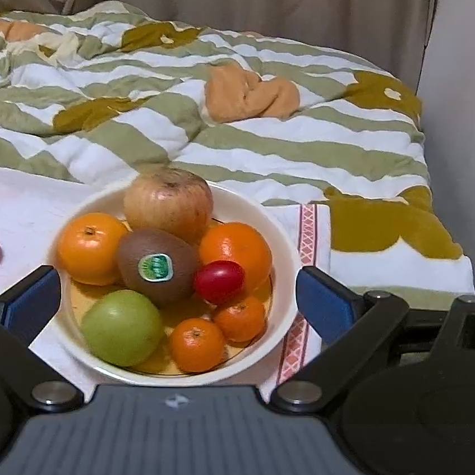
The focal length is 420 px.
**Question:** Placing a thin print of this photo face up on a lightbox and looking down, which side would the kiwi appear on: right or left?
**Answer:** left

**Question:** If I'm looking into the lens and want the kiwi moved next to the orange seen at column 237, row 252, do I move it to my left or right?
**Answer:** left

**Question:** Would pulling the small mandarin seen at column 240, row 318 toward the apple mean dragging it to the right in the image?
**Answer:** no

